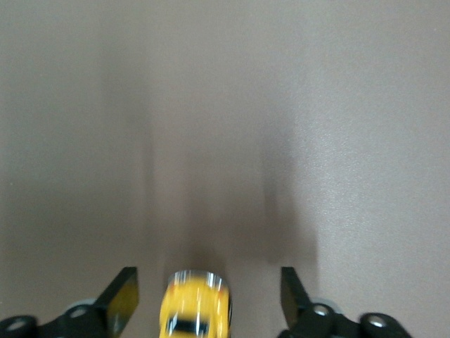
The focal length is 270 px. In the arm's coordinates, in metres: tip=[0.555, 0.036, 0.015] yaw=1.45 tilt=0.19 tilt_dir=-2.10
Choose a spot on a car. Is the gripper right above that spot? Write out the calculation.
Car: pixel (195, 308)
Spot straight below the gripper: (219, 260)
Gap right in the image ≈ -0.009 m
Gap up in the image ≈ -0.020 m
Image right, in the arm's axes = (cos(yaw), sin(yaw)) = (cos(1.45), sin(1.45)) = (0.121, 0.993)
Image up, in the arm's axes = (-sin(yaw), cos(yaw)) = (-0.993, 0.121)
Move = gap right × image right + gap up × image up = -0.009 × (0.121, 0.993) + (-0.020) × (-0.993, 0.121) = (0.019, -0.011) m
Goal = tip + move = (0.555, 0.036) + (0.019, -0.011) = (0.574, 0.025) m
Length of the move = √(0.019² + (-0.011)²) = 0.022 m
Lined up (within 0.02 m)? 0.022 ≥ 0.02, so no
